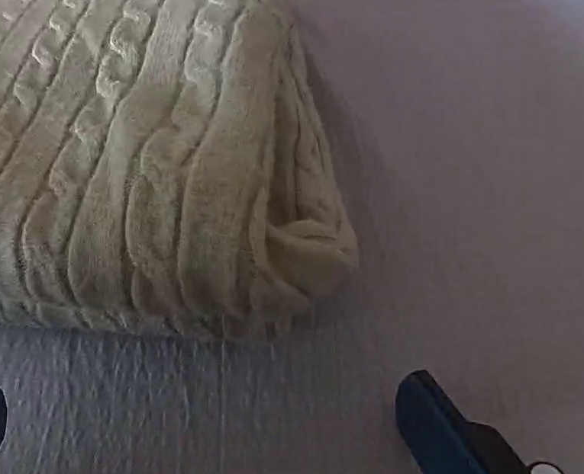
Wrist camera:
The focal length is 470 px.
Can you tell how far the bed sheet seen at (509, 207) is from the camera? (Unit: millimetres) 159 millimetres
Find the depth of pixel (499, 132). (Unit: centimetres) 18.3 centimetres
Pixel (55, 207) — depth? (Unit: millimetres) 97 millimetres
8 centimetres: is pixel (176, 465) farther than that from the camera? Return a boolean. true
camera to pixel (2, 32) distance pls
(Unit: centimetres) 14.0 centimetres
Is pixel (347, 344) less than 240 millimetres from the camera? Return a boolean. true
